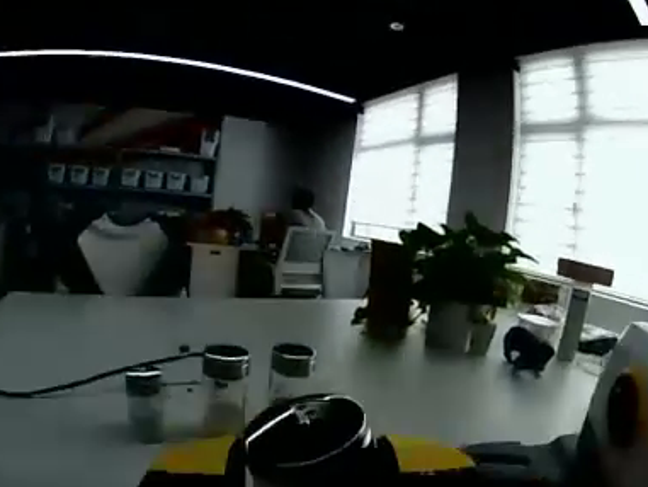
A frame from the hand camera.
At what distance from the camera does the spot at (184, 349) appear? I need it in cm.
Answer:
Approx. 50.8 centimetres
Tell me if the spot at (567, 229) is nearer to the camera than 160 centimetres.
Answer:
No
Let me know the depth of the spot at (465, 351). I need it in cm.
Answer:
Approx. 90.2 centimetres
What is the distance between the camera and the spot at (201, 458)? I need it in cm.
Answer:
Approx. 8.6 centimetres
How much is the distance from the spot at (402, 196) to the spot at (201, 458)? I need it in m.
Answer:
Approx. 3.775 metres
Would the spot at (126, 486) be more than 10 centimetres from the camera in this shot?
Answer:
Yes
